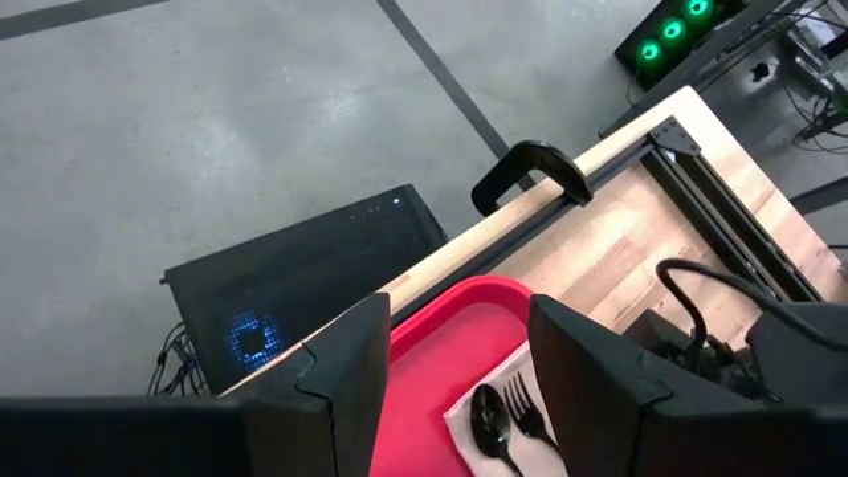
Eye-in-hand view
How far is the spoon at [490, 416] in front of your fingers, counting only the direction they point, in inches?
7.3
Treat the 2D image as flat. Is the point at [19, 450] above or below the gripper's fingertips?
below
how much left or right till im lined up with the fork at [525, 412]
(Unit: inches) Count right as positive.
3.0
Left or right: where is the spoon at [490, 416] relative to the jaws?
right
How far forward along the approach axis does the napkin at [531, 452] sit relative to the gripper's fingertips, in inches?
7.5
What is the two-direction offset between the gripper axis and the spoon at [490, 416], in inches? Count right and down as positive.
(1.6, 7.8)
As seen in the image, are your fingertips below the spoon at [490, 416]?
no
